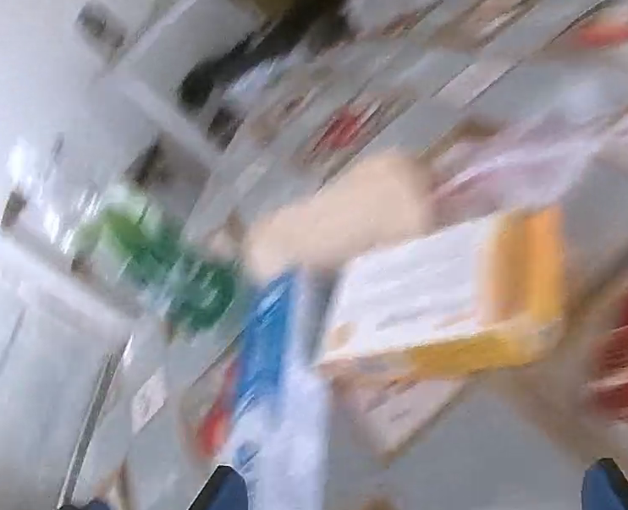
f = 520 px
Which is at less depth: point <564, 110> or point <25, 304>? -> Point <564, 110>
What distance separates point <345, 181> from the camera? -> 13.1 inches
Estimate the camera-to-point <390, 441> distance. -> 9.9 inches
